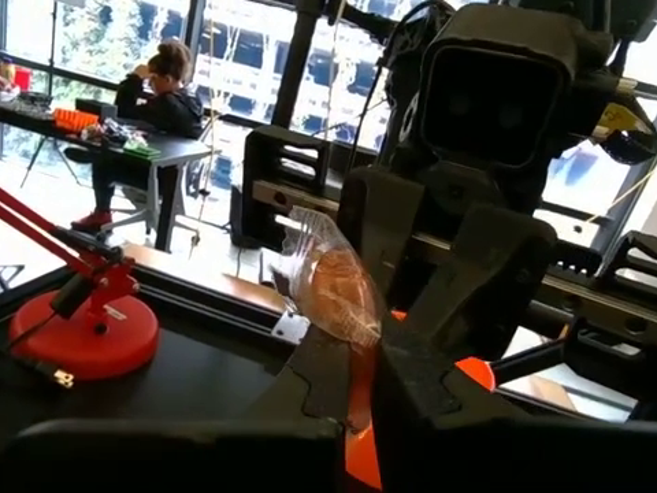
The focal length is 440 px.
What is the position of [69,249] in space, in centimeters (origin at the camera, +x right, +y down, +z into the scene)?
(-24.0, 0.3, 39.2)

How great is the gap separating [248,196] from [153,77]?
2660 mm

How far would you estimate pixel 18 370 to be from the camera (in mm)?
395

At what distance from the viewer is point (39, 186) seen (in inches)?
116.55

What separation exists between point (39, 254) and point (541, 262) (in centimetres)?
263.2

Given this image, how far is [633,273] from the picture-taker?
0.547 feet

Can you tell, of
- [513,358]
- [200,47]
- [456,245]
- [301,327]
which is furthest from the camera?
[200,47]

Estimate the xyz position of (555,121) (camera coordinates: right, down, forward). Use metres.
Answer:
(0.079, -0.044, 0.161)

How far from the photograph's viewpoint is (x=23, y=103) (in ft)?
6.131

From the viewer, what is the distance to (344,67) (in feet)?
9.444

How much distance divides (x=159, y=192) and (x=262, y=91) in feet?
4.314

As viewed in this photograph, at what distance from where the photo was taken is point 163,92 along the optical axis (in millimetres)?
2489

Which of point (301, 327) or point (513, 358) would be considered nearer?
point (513, 358)

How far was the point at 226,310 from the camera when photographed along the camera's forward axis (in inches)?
23.72

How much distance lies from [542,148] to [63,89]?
12.903ft

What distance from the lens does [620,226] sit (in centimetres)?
313.6

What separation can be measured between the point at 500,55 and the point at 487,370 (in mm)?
325

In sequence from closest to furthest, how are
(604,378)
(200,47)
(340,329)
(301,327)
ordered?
(340,329) < (604,378) < (301,327) < (200,47)

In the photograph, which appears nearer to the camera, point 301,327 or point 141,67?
point 301,327

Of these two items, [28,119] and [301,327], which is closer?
[301,327]

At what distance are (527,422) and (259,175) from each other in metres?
0.175

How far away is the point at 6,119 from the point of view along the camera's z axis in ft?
5.730

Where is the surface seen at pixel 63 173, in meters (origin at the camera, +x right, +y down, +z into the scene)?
(-1.959, -0.541, 3.131)
